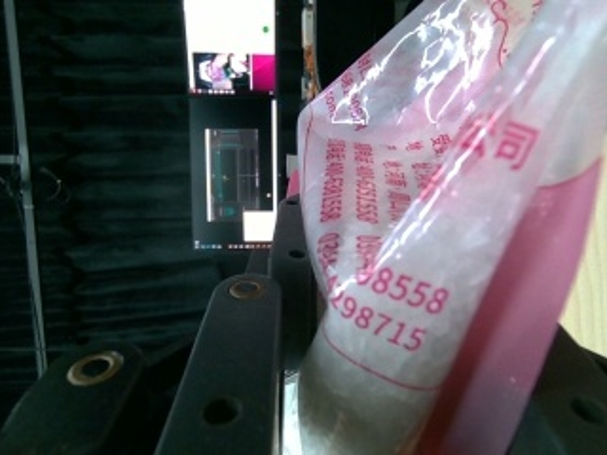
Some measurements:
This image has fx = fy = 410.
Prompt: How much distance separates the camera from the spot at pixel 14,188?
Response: ~7.8 ft

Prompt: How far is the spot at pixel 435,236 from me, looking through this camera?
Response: ~0.2 ft

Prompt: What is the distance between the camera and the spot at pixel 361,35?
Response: ~4.3 ft

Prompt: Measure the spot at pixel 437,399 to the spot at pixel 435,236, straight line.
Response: ~0.1 ft

